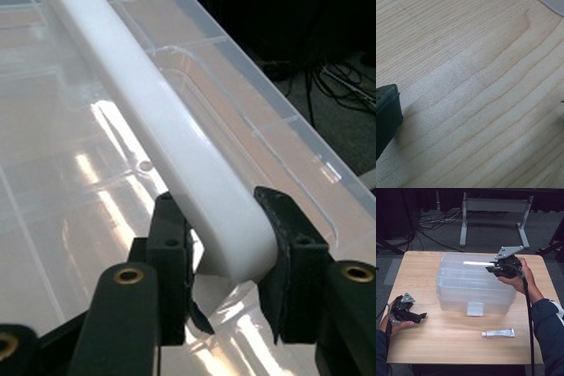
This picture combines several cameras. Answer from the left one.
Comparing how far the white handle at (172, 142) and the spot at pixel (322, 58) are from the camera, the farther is the spot at pixel (322, 58).
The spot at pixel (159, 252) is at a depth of 0.08 metres.
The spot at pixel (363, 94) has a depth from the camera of 1.72 metres.
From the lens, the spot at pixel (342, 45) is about 1.70 metres away.
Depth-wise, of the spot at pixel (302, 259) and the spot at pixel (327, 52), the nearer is the spot at pixel (302, 259).
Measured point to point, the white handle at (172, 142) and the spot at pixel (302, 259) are 0.04 metres apart.
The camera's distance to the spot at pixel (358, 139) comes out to 1.53 metres.
